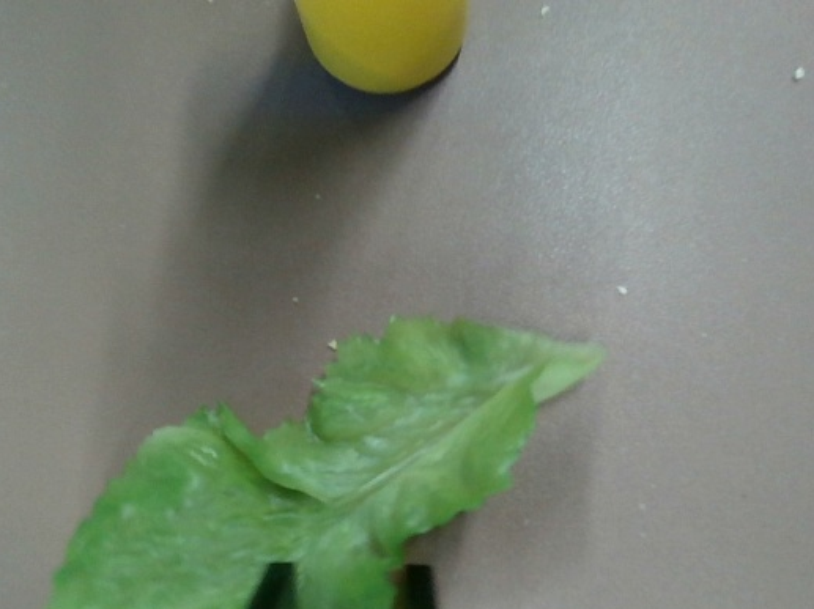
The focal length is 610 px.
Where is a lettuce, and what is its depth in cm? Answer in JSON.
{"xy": [414, 428], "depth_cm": 15.5}
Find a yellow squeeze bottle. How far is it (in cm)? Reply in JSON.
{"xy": [380, 46], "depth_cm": 15.1}
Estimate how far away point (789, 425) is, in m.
0.161
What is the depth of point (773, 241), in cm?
16.6
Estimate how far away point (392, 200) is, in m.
0.176
